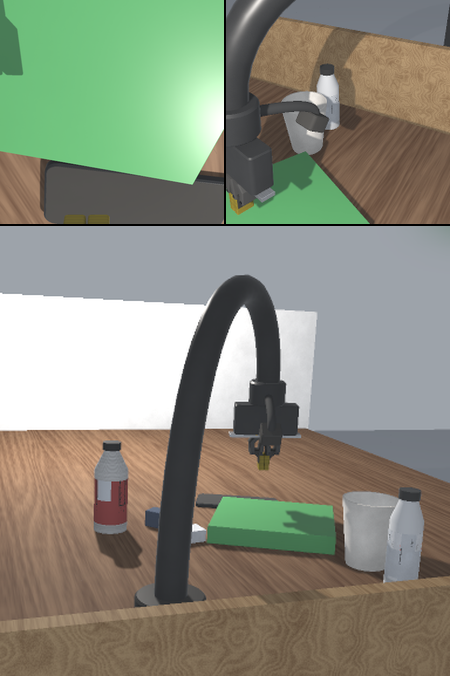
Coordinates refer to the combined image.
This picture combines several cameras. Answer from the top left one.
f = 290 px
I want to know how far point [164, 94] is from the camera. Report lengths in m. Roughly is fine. approximately 0.16 meters
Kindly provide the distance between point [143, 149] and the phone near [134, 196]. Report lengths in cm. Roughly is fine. approximately 8 centimeters
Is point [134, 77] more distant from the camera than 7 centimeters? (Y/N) Y
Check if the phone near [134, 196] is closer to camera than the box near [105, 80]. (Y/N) N
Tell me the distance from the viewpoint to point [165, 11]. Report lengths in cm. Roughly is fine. approximately 14 centimeters
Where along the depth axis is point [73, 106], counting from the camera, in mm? approximately 167 millimeters
